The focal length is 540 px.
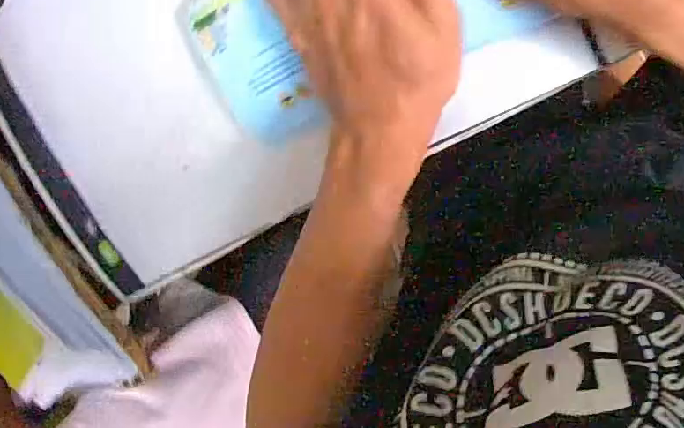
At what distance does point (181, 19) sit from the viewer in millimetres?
360

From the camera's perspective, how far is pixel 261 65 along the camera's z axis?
331 mm

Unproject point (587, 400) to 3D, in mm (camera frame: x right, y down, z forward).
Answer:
(106, 87, 217)

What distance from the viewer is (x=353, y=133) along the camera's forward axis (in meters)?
0.286

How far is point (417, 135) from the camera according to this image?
281mm

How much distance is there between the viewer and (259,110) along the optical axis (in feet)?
1.155

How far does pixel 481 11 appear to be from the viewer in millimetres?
258

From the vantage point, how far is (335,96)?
0.930 ft

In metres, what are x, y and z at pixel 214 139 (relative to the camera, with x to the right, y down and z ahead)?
(-0.099, -0.054, 0.405)

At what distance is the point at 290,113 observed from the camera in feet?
1.132

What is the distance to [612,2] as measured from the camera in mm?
188

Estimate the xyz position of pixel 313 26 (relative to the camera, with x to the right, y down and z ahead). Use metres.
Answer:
(-0.018, -0.095, 0.270)
